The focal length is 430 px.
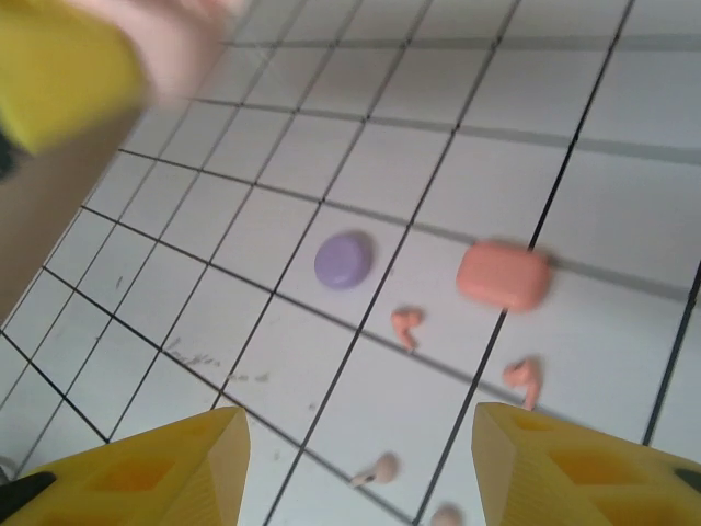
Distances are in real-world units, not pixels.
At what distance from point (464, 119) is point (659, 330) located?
0.231 meters

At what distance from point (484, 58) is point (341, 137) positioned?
6.17 inches

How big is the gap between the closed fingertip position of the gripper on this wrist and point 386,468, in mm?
231

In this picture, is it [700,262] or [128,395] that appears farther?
[128,395]

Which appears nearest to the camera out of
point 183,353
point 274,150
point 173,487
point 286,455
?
point 173,487

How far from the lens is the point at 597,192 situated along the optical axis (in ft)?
1.024

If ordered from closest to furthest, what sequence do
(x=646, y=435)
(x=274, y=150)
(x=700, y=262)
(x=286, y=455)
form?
1. (x=646, y=435)
2. (x=700, y=262)
3. (x=286, y=455)
4. (x=274, y=150)

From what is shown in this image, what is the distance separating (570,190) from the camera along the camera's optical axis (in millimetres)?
322

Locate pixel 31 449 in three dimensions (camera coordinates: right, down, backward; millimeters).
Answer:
(-346, 198, -465)

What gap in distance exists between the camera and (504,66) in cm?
39.5

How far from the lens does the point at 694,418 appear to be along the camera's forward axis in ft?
0.784

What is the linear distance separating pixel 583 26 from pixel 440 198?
0.198m

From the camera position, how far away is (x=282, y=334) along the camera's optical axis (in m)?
0.382

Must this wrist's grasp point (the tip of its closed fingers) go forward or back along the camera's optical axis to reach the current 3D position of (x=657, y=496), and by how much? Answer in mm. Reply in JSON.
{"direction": "back", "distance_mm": 36}

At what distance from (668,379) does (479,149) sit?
219mm

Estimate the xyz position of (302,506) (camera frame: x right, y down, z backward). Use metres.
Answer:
(-0.034, 0.174, -0.313)

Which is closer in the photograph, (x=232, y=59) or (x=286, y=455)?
(x=286, y=455)

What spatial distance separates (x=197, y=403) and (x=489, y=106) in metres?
0.375

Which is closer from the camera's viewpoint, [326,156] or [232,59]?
[326,156]

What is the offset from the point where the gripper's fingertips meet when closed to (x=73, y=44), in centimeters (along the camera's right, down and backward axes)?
(-6.8, -8.7, -0.9)

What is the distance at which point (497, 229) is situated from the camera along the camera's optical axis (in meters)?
0.335

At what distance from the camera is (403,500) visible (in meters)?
0.286

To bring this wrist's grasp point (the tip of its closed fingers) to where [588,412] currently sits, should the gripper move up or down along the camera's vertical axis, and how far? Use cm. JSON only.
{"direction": "down", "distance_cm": 5.4}

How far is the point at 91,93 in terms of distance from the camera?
0.357 feet

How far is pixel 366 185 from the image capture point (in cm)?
40.9

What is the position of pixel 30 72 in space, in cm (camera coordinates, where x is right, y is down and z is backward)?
(-7.6, -4.6, -10.1)

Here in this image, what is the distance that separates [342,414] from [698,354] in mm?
232
